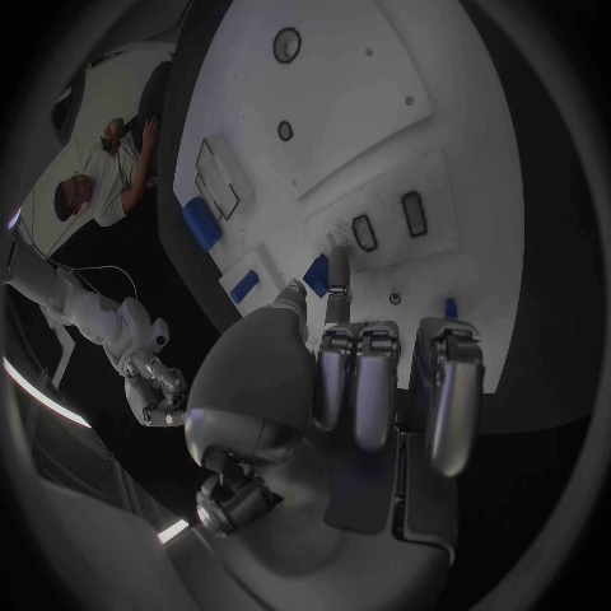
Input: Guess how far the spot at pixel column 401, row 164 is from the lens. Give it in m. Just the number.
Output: 0.083
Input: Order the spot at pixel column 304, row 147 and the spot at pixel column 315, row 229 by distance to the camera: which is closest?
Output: spot at pixel column 304, row 147
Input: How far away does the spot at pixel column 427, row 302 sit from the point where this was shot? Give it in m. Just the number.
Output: 0.130
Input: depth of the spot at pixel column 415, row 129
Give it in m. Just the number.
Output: 0.070
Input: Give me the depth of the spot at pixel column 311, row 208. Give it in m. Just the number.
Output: 0.143
